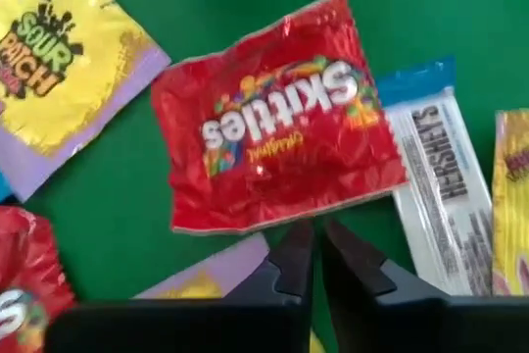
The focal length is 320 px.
Measured left/right from the fingertips, the yellow packet at (67, 58) sits 0.105 meters left.
The red packet at (282, 150) lies to the gripper's left.
Pointing the TCP at the yellow packet at (67, 58) means moving it in the image up.
In the gripper's forward direction, the gap from the tips to the red packet at (282, 150) measures 0.007 meters.
Moving straight along its axis, the tool tip reaches the level of the yellow packet at (67, 58) after 0.047 meters.
Aligning the fingers with the red packet at (282, 150), as seen in the wrist camera, takes a vertical move of 0.027 meters up.
